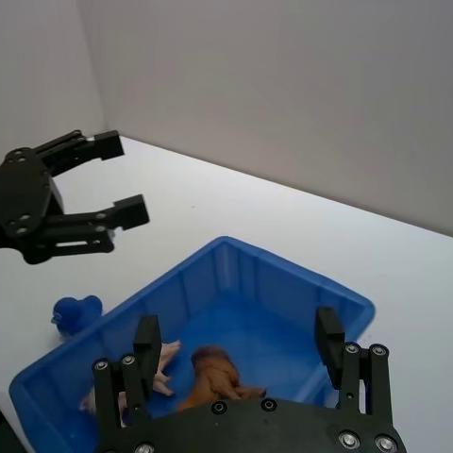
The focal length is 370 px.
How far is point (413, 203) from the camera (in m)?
0.505
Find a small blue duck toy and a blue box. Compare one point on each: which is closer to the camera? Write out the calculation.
Small blue duck toy: pixel (74, 313), depth ≈ 37.3 cm
Blue box: pixel (238, 297), depth ≈ 41.8 cm
Depths: 37.3 < 41.8
Answer: small blue duck toy
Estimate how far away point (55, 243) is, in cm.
21.7
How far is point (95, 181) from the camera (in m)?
0.704
